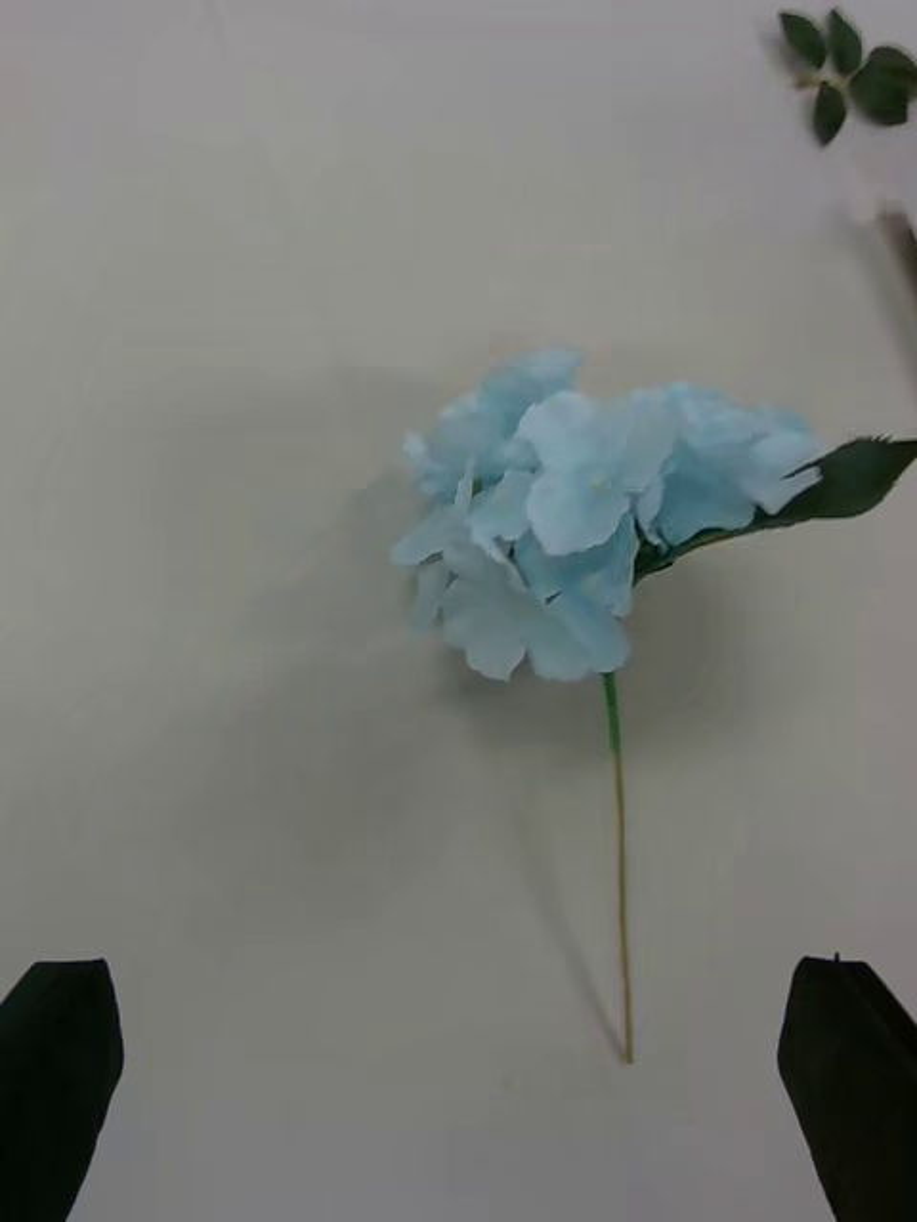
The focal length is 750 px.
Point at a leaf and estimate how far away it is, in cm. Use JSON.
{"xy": [807, 41], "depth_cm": 50.2}
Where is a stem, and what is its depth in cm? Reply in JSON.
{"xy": [619, 816], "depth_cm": 33.8}
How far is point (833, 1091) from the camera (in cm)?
9.0
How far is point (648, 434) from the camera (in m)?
0.228
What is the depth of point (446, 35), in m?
0.405
